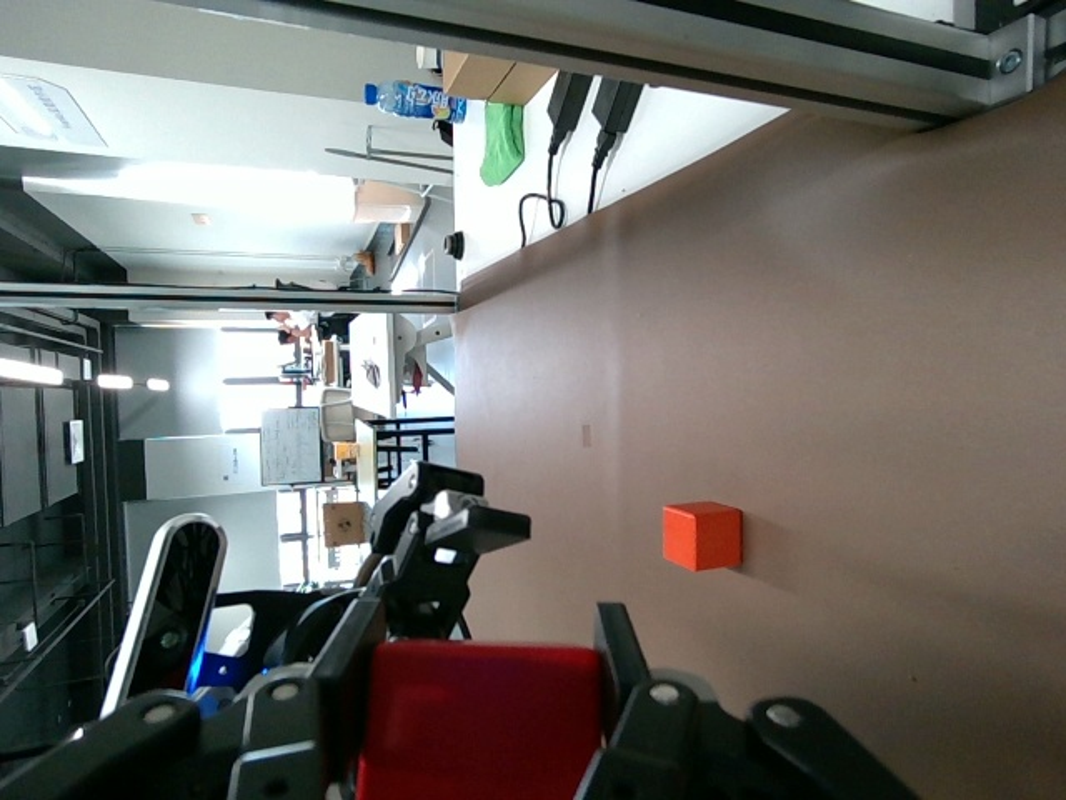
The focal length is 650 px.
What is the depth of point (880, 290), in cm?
42.3
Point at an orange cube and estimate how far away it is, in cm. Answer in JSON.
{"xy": [700, 535], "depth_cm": 54.4}
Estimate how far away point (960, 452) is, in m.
0.375
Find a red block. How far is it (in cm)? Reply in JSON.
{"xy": [482, 717], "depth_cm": 13.9}
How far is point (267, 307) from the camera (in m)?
1.314
